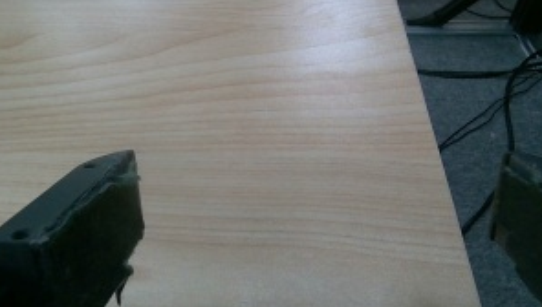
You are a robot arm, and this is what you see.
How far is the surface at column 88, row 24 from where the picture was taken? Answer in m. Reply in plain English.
The z-distance from the camera to the surface at column 88, row 24 is 0.225 metres.
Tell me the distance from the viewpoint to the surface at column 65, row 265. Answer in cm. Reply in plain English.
Along the camera's viewing axis, the surface at column 65, row 265 is 6.5 centimetres out.
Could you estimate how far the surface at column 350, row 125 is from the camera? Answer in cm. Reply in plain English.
The distance between the lens and the surface at column 350, row 125 is 16.3 centimetres.
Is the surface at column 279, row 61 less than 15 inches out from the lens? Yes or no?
Yes.
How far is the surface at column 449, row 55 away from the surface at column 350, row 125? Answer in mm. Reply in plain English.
The surface at column 449, row 55 and the surface at column 350, row 125 sit about 1238 millimetres from each other.
